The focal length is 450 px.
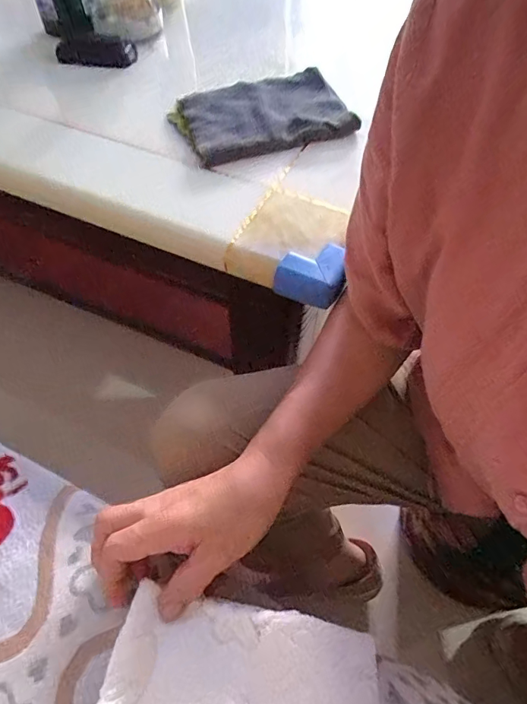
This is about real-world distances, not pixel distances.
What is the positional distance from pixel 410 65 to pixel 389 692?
40.0 centimetres

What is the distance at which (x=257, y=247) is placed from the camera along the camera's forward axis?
1.478 feet

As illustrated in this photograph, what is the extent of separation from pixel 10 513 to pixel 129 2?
2.559 feet

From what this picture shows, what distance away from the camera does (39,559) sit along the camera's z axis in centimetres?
36.0

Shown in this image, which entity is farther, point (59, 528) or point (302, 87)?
point (302, 87)

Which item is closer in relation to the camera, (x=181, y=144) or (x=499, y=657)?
(x=181, y=144)

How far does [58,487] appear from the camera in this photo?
0.414 m

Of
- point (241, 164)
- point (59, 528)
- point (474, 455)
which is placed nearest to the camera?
point (474, 455)

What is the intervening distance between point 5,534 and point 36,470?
0.067 meters

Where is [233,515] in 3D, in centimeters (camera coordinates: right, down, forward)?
(-2.1, 11.6, 32.2)

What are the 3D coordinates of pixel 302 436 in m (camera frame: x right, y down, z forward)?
(0.031, 0.067, 0.357)

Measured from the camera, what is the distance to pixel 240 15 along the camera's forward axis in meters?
1.135

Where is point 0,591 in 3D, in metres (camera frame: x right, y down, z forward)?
(-0.198, 0.181, 0.341)

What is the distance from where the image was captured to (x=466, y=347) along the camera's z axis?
0.271 meters

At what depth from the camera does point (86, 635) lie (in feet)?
1.067

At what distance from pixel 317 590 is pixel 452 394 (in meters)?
0.471

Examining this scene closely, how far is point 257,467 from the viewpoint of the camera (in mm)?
342

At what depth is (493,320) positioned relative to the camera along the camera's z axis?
244 mm

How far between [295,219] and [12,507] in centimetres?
38.1

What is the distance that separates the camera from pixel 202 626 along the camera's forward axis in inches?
12.55

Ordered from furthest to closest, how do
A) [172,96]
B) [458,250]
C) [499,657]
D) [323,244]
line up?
[172,96]
[499,657]
[323,244]
[458,250]

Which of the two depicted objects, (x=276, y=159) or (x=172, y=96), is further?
(x=172, y=96)

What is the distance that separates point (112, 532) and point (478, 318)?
0.287 meters
